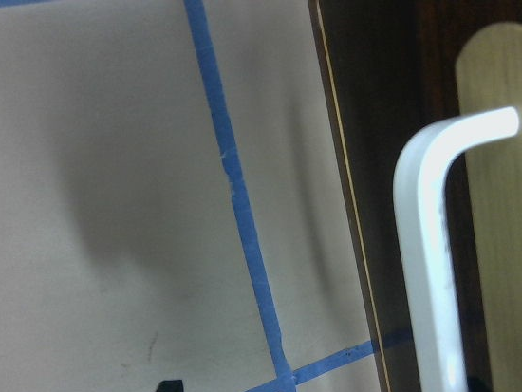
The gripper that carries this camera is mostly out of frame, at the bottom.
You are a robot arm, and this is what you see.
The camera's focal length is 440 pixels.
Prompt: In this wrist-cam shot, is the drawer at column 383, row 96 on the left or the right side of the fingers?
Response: I'm going with right.

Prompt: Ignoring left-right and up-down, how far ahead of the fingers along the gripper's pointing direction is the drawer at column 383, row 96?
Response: Around 6.4 centimetres forward.

